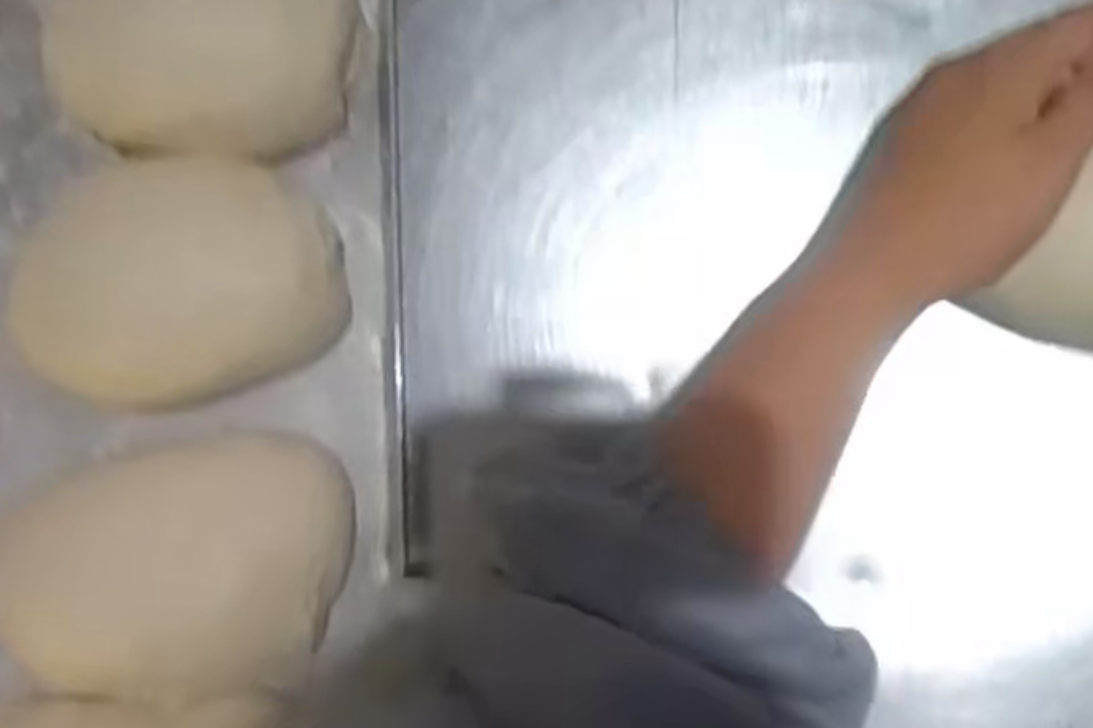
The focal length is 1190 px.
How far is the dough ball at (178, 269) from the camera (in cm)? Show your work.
Edge pixels: (8, 288), (348, 288)
Actual span ≈ 12.5 cm
Span in pixels = 348 - 8 = 340 px
Depth = focal length * actual span / span in pixels = 1190 * 12.5 / 340 = 43.8 cm
